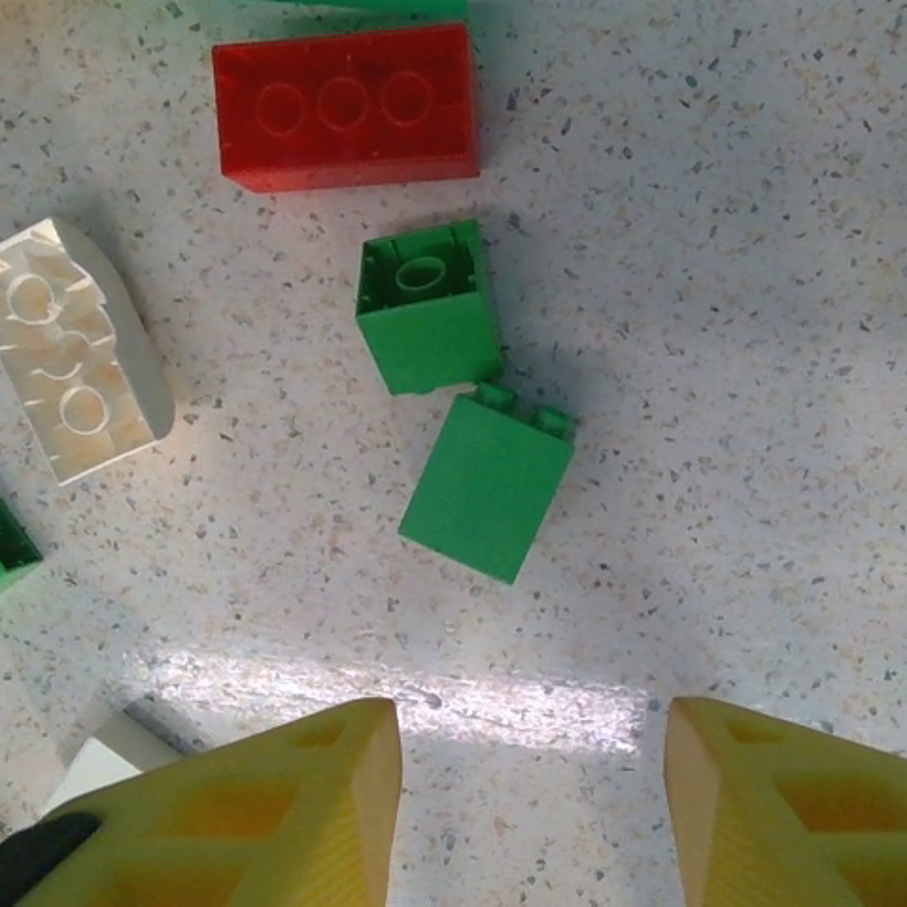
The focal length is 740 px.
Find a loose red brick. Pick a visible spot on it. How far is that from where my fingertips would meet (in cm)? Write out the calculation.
Where the fingertips would meet: at (531, 735), depth ≈ 9.3 cm
Loose red brick: at (348, 104), depth ≈ 18.2 cm
Forward = object depth - fingertip depth = 18.2 - 9.3 = 8.9 cm
Right of the fingertips ≈ -4.4 cm
Down from the fingertips ≈ -12.3 cm
Straight-line distance = √(forward² + right² + down²) = √(8.9² + (-4.4)² + (-12.3)²) = 15.8 cm
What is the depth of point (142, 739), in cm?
22.5
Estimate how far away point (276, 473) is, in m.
0.22
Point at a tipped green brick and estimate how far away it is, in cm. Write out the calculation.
Pixel: (486, 486)
Opposite edges: (455, 559), (519, 415)
Apparent size = √((519 - 455)² + (559 - 415)²) = 158 px
True size ≈ 3.9 cm
Depth = focal length × true size / apparent size = 740 × 3.9 / 158 = 18.3 cm
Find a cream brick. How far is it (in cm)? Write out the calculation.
Pixel: (65, 350)
Opposite edges: (18, 233), (125, 454)
Apparent size = √((125 - 18)² + (454 - 233)²) = 246 px
True size ≈ 6.3 cm
Depth = focal length × true size / apparent size = 740 × 6.3 / 246 = 19.0 cm
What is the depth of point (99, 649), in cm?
22.9
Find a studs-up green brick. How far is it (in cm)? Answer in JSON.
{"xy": [424, 303], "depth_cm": 17.7}
